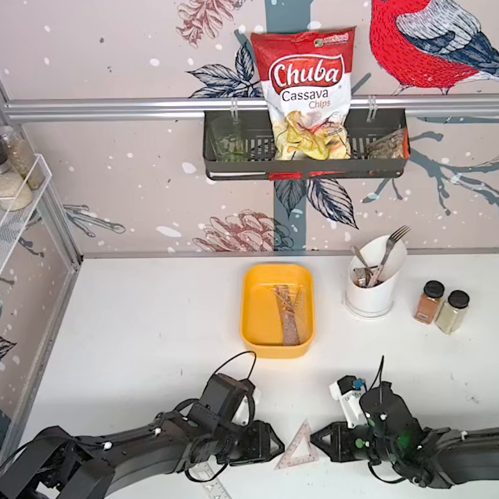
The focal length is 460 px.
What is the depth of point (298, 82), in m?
0.819
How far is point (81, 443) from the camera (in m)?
0.499
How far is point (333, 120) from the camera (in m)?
0.881
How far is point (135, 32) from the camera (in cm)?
86.4
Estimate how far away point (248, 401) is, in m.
0.737
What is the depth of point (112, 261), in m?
1.261
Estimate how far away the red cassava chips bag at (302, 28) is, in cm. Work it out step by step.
Edge pixels: (250, 32), (355, 25)
True size ≈ 18.4 cm
Size in pixels = √((355 - 250)² + (32 - 25)²) = 105 px
Depth = focal length × true size / size in pixels = 460 × 18.4 / 105 = 80.6 cm
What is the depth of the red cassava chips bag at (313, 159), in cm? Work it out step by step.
Edge pixels: (277, 160), (349, 158)
True size ≈ 13.8 cm
Size in pixels = √((349 - 277)² + (160 - 158)²) = 72 px
Depth = focal length × true size / size in pixels = 460 × 13.8 / 72 = 88.2 cm
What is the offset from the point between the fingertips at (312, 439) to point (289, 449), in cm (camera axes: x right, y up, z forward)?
-4.4, -2.1, 0.8
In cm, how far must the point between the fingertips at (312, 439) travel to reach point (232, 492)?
17.5
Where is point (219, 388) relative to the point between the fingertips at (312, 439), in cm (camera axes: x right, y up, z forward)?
-15.8, 13.2, -16.1
